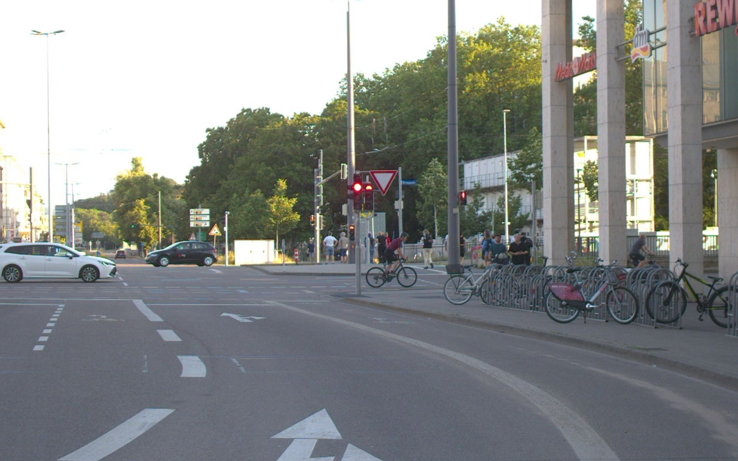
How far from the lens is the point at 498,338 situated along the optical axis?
22849mm

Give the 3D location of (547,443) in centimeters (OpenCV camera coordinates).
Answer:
(124, 147, 1046)

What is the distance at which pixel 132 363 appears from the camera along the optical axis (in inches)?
663

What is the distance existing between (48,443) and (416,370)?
6927 millimetres

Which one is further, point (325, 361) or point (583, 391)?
point (325, 361)

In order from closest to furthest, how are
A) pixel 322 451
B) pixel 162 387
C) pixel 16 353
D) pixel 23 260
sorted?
pixel 322 451, pixel 162 387, pixel 16 353, pixel 23 260

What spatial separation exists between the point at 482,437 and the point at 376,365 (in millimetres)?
6288

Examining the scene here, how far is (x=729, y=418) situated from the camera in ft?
39.8

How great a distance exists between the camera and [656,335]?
22358 millimetres

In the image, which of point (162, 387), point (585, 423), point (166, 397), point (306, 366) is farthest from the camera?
point (306, 366)

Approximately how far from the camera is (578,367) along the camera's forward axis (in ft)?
56.7

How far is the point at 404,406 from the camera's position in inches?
504

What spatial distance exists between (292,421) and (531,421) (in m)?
1.86

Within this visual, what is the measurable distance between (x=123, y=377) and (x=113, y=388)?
109 centimetres

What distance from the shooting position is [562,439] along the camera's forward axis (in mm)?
10666

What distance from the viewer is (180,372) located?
15669 mm

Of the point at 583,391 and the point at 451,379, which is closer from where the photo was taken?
the point at 583,391

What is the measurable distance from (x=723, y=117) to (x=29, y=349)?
1065 inches

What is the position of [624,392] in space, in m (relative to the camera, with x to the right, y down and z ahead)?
(2.43, 1.53, 14.29)

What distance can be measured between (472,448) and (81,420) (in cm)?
315

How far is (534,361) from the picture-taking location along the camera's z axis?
1807 cm

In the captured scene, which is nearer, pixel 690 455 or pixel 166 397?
pixel 690 455

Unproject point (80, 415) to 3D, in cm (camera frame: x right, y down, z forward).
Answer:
(-226, 144, 1174)
